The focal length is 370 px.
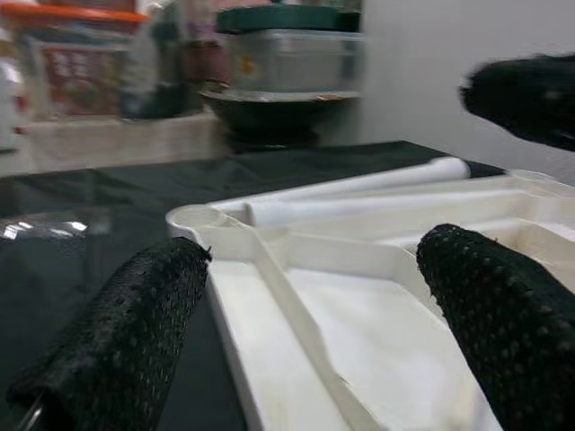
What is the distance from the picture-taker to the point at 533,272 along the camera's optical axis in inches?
2.76

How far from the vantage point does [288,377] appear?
0.204 metres

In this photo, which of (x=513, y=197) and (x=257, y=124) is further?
(x=257, y=124)

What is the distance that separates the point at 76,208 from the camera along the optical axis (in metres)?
0.439

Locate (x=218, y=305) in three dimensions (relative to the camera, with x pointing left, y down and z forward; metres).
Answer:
(0.049, 0.064, 0.252)

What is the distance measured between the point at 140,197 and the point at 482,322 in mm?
466

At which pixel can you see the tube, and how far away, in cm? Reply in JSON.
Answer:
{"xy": [359, 183], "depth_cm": 47.1}

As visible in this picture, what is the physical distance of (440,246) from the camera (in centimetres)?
9.3

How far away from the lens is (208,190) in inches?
19.86

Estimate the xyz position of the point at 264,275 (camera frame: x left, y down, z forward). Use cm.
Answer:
(2.0, 5.1, 29.6)

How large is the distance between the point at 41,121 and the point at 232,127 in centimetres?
49.8

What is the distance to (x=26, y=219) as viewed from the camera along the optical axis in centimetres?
40.6

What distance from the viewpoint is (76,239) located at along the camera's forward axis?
1.201 ft

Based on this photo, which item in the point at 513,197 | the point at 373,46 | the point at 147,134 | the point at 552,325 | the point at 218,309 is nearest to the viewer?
the point at 552,325

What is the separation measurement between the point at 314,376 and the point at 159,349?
0.517 feet

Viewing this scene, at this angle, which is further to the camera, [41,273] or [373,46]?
[373,46]

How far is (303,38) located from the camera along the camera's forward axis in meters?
0.833

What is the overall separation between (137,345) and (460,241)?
7.4 centimetres
